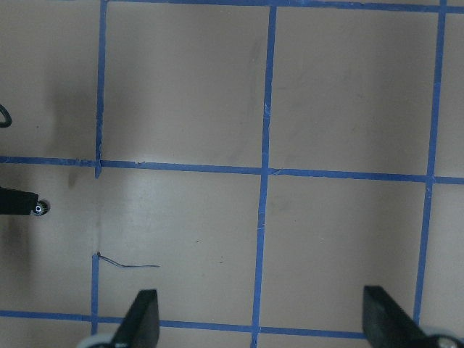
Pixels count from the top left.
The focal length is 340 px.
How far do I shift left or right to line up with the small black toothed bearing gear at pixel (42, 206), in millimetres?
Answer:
295 left
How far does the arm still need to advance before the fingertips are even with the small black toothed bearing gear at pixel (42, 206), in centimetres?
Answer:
33.3
